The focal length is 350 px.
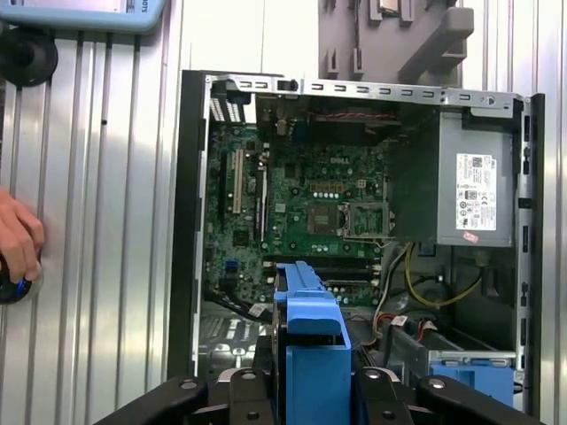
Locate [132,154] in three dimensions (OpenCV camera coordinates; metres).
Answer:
(-0.214, -0.090, 0.499)

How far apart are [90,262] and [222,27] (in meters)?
0.387

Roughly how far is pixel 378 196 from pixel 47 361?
51.2 cm

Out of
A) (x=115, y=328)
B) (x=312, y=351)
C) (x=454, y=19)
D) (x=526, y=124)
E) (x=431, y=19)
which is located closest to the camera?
(x=312, y=351)

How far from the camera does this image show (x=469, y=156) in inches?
14.05

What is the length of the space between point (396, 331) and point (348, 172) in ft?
0.707

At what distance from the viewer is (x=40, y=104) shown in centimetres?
49.2

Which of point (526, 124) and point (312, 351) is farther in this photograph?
point (526, 124)

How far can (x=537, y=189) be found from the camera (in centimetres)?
34.5

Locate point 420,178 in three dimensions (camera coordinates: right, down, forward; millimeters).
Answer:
(157, -45, 398)

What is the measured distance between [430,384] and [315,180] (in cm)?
39.4

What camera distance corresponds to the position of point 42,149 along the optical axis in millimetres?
490

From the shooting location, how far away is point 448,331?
0.432 metres

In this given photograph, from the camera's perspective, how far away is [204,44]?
0.508 m

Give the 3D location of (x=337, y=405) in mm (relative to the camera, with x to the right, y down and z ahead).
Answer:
(18, 62, 115)

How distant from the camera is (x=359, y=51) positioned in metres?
0.484

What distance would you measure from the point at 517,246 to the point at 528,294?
0.048 metres

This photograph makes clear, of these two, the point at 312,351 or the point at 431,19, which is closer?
the point at 312,351

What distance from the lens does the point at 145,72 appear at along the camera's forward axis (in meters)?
0.501

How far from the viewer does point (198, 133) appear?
327 mm

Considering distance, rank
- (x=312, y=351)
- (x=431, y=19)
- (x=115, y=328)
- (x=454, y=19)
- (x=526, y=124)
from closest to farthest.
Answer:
(x=312, y=351) → (x=526, y=124) → (x=454, y=19) → (x=115, y=328) → (x=431, y=19)

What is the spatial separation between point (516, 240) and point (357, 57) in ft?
1.020

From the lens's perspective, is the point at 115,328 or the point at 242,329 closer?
the point at 242,329
